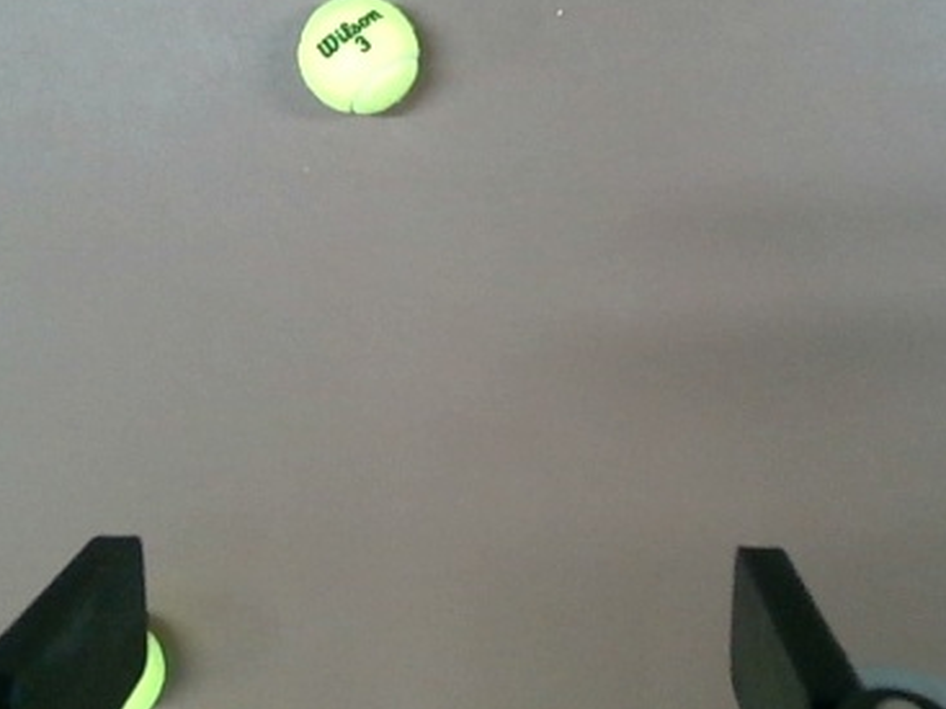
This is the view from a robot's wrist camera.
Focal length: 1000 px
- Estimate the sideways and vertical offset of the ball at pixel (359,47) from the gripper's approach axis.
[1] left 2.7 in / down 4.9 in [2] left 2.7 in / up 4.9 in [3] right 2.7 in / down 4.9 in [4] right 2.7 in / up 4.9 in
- 2
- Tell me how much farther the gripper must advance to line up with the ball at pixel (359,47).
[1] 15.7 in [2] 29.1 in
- 1
